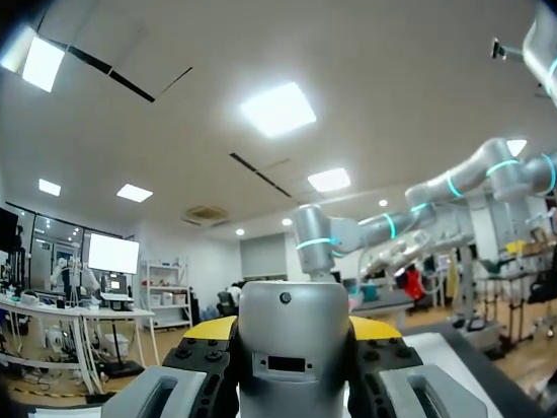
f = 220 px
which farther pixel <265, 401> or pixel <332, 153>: Pixel <332, 153>.
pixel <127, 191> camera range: 313 cm.
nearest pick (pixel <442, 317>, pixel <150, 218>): Pixel <442, 317>.
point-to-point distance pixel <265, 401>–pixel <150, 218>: 540 cm.
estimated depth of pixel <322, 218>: 61 cm.
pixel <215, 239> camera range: 568 cm.
